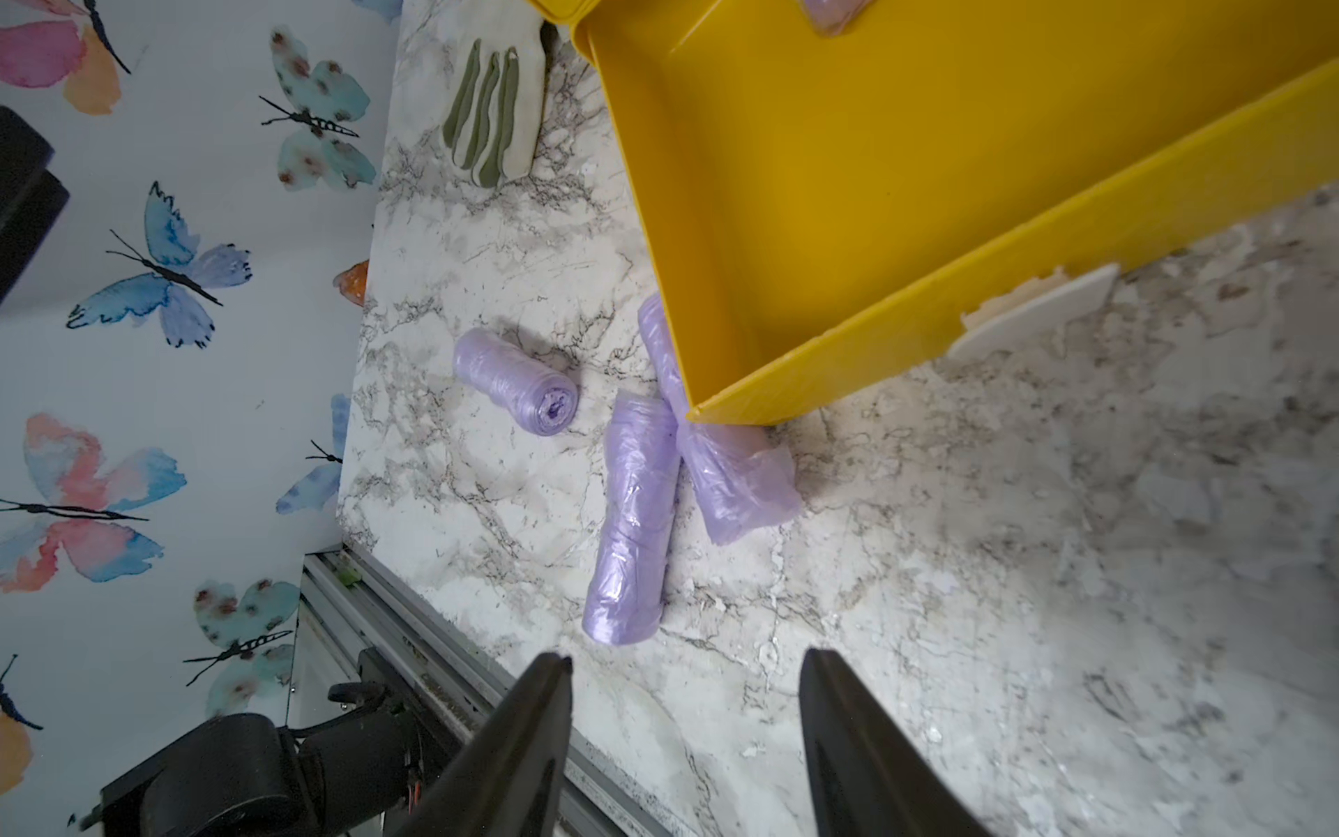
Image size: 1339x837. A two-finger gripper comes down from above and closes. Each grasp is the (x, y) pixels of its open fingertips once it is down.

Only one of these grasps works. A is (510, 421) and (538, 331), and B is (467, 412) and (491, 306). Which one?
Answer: A

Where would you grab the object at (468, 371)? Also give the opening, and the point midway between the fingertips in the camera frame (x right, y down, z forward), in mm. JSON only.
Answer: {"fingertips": [[511, 431], [543, 325]], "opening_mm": 68, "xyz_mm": [-93, -21, 300]}

